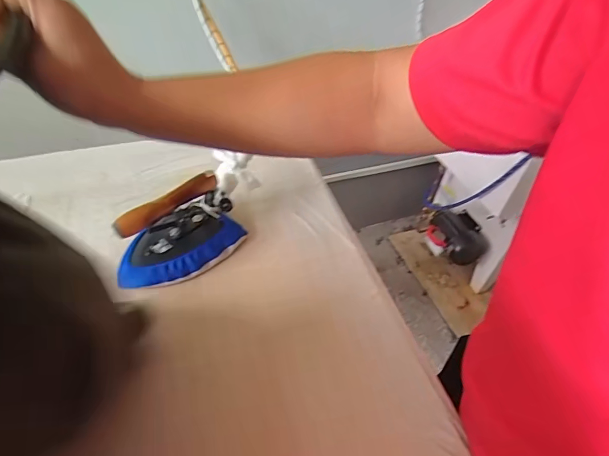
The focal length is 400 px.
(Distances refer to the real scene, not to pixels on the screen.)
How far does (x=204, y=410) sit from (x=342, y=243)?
0.33 metres

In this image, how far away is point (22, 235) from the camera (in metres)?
0.34

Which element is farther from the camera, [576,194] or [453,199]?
[453,199]

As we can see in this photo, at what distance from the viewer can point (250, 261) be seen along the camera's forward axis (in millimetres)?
653

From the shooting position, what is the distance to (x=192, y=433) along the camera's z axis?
488 mm

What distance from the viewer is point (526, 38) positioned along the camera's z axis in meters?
0.26

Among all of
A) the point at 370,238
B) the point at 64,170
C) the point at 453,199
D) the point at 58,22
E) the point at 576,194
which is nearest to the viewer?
the point at 576,194

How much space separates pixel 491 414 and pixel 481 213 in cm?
134.3

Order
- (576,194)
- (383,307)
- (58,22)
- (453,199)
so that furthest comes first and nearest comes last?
1. (453,199)
2. (383,307)
3. (58,22)
4. (576,194)

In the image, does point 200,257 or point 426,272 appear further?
point 426,272

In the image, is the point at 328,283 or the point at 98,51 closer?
the point at 98,51

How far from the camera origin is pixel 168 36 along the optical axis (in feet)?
3.87

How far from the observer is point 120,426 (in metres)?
0.46

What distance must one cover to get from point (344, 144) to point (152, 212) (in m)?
0.32

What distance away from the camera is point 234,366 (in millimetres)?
545

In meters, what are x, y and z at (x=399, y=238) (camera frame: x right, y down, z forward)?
(0.449, 0.049, 1.945)

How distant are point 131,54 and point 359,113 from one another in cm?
115.7

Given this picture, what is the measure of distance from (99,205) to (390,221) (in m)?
1.51

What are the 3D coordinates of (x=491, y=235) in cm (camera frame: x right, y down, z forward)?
(69.3, 2.7, 152.9)

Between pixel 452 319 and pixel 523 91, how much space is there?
1.53m

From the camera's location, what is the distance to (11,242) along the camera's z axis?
0.32 m

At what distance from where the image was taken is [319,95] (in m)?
0.35

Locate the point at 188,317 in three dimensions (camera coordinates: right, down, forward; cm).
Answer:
(-16.1, 12.4, 54.8)
